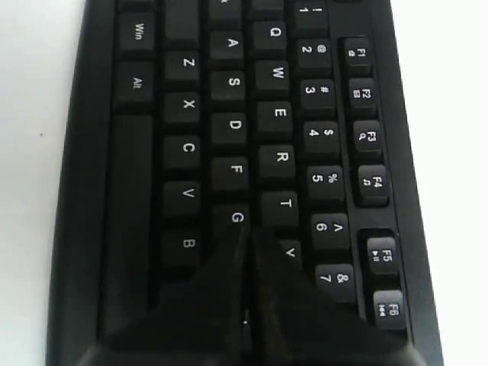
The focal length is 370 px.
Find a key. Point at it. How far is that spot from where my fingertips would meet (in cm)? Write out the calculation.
Where the fingertips would meet: at (248, 273), depth ~ 12.0 cm
Key: at (136, 34), depth ~ 16.2 cm
Ahead = object depth - fingertip depth = 16.2 - 12.0 = 4.2 cm
Right of the fingertips ~ -4.7 cm
Down from the fingertips ~ -9.0 cm
Distance = sqrt(ahead**2 + right**2 + down**2) = sqrt(4.2**2 + (-4.7)**2 + (-9.0)**2) = 11.0 cm
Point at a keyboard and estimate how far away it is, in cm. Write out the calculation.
Position in the image: (223, 114)
Opposite edges: (61, 183), (415, 183)
Span in pixels = 415 - 61 = 354 px
Actual span ~ 14.3 cm
Distance = focal length * actual span / span in pixels = 370 * 14.3 / 354 = 14.9 cm
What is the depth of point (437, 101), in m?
0.180
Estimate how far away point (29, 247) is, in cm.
15.6
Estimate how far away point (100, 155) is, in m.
0.151
